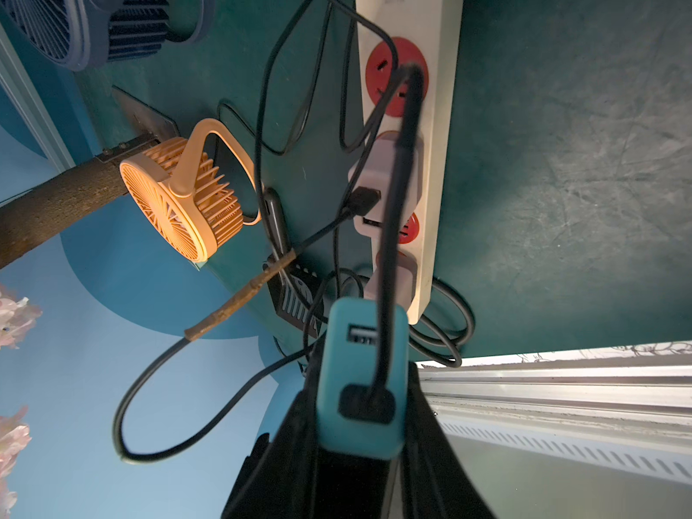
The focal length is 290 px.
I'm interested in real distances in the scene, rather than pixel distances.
line length pixel (427,499) to pixel (434,227): 18.4 centimeters
line length pixel (78,464) to pixel (469,124): 89.3 centimeters
line length pixel (515,43) to pixel (38,398): 93.2 centimeters
measured depth of pixel (78,464): 61.7 centimeters
pixel (622,400) vs pixel (38,398) nearer camera: pixel (622,400)
